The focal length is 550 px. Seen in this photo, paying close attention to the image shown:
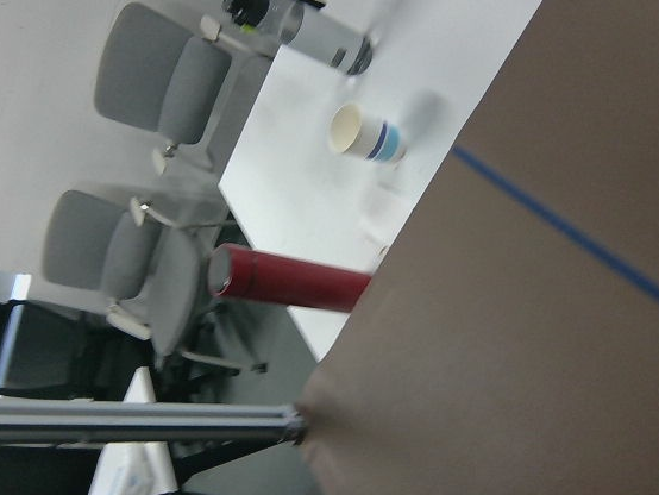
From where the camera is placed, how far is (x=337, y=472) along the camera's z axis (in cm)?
60.1

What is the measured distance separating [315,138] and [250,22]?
21.1 cm

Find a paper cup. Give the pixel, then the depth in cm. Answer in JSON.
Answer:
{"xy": [365, 136], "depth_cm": 75.1}

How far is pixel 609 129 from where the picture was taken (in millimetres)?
463

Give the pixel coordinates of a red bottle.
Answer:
(293, 284)

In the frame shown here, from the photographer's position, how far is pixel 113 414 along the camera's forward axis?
2.157 feet

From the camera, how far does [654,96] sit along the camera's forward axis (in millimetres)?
445

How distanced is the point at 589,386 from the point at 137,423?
50.1cm

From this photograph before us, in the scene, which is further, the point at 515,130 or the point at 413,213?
the point at 413,213

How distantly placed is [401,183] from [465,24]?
238 millimetres

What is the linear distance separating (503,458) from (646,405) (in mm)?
121

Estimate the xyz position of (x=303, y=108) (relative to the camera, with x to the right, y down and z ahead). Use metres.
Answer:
(-0.045, -0.242, 0.961)

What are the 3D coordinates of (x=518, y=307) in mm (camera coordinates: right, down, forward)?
(162, 51, 479)

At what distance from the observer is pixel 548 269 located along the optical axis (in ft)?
1.531

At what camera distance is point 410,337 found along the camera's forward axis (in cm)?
56.7

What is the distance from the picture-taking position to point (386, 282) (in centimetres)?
62.4

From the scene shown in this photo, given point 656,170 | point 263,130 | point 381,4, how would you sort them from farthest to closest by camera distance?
point 263,130 → point 381,4 → point 656,170

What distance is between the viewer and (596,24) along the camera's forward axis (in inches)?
19.97

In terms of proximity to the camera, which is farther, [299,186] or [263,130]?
[263,130]
